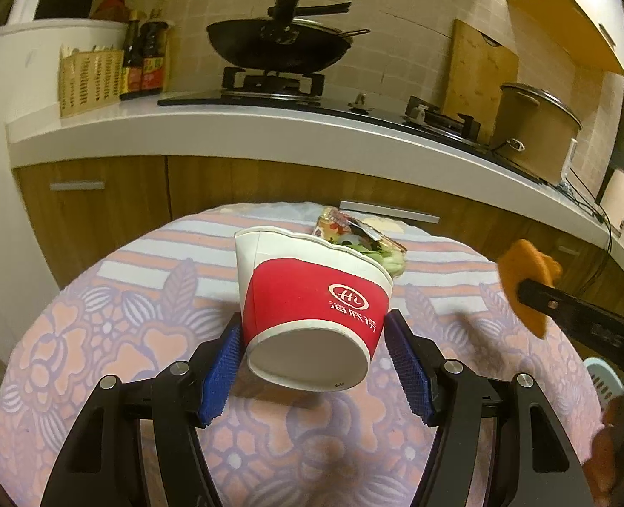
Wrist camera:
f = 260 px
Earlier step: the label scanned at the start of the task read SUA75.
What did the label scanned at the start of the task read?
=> SUA75
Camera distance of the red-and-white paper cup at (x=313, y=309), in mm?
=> 95 millimeters
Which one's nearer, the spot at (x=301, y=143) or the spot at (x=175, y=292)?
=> The spot at (x=175, y=292)
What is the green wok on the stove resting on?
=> The wok is black; it rests on a burner.
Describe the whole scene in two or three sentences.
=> A black gripper with blue pads holds a paper cup over a table covered with a floral and striped cloth. Behind it is a kitchen counter with wooden cabinets, a stove with a wok, bottles, a cutting board and a large pot. Another black tool holding an orange object reaches in from the right.
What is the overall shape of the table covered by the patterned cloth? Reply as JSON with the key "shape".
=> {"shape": "round"}
